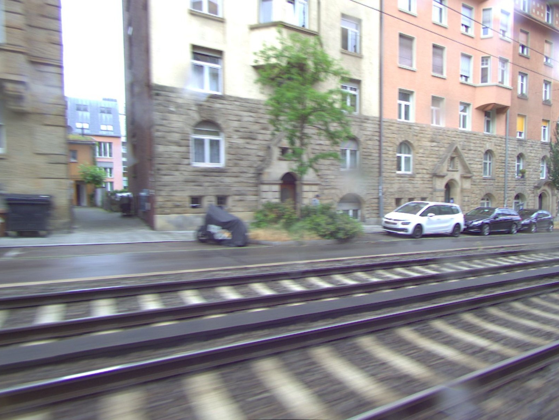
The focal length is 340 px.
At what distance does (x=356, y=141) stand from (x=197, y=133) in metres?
9.34

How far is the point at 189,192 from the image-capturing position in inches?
607

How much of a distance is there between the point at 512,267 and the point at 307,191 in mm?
10914

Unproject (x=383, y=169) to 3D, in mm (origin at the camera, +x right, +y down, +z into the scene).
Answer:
(6407, -2425, 21103)

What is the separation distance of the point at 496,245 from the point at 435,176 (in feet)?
38.8

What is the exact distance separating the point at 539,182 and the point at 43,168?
36853 millimetres

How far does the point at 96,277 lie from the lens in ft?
23.3

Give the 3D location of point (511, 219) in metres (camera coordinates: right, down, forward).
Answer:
(13.70, 0.52, 19.92)

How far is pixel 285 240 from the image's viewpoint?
12443 mm

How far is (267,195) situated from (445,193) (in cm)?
1517

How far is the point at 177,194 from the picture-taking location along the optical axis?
598 inches

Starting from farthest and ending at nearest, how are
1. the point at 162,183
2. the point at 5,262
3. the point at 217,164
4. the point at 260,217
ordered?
the point at 217,164, the point at 162,183, the point at 260,217, the point at 5,262

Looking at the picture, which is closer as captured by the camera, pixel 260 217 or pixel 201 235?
pixel 201 235

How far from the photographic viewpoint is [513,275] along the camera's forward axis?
23.7ft

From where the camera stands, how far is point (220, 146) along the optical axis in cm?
1638

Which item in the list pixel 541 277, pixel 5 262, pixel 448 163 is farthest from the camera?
pixel 448 163

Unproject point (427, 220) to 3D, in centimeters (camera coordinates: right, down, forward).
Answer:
(698, 48, 1606)

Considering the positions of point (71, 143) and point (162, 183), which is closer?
point (162, 183)

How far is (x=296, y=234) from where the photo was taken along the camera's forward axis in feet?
42.9

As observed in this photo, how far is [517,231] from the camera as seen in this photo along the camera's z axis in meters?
19.4

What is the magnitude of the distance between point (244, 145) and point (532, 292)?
13.1 meters

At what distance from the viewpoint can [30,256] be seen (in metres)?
9.54
